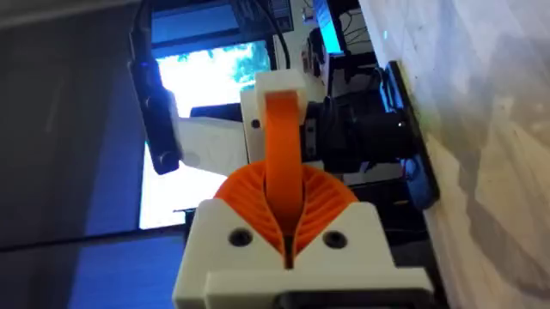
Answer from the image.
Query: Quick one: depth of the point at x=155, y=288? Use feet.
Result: Roughly 9 feet.
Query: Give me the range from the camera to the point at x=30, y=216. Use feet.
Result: Roughly 10 feet.
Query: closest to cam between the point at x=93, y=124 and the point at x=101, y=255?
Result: The point at x=101, y=255.
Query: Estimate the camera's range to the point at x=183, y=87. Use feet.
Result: Roughly 12 feet.
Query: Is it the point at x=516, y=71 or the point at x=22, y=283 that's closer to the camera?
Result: The point at x=516, y=71.
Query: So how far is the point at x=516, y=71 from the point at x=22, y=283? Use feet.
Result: Roughly 13 feet.
